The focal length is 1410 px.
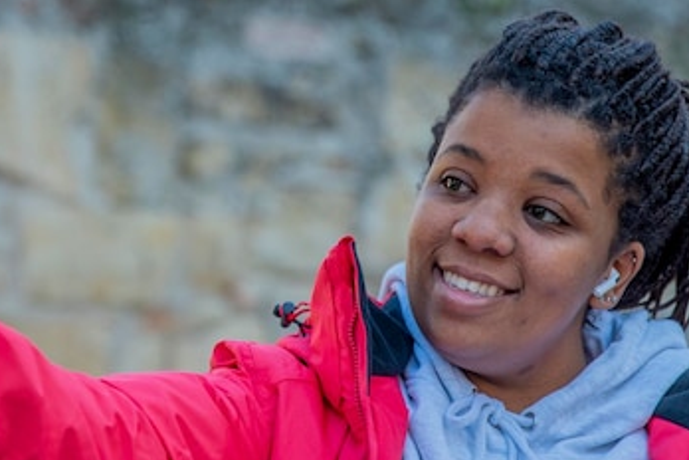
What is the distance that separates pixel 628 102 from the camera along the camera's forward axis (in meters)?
1.75

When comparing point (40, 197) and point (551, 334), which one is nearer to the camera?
point (551, 334)

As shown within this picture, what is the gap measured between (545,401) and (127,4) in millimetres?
2117

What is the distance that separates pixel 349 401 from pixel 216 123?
204 centimetres

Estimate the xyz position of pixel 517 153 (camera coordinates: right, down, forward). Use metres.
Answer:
(0.20, -0.09, 1.65)

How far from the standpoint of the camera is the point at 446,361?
1681mm

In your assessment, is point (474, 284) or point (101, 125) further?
point (101, 125)

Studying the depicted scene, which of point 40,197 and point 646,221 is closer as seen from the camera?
point 646,221

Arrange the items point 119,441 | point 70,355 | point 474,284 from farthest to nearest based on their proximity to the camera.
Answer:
1. point 70,355
2. point 474,284
3. point 119,441

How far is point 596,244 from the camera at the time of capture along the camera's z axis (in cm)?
172

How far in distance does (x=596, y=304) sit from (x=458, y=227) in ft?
0.93

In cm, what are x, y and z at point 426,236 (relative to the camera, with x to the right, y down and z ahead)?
(10, 1, 166)

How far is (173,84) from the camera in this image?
3513mm

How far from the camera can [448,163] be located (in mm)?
1679

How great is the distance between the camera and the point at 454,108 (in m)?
1.81

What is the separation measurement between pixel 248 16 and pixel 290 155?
14.5 inches

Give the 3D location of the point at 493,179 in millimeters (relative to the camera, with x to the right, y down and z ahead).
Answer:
(173, -59, 1649)

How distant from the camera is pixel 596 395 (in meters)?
1.71

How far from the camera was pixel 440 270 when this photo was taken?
5.42 feet

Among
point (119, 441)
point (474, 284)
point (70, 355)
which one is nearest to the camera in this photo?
point (119, 441)

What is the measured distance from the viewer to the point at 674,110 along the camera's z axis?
1.83 meters

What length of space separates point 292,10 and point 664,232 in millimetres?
1884

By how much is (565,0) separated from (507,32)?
75.7 inches
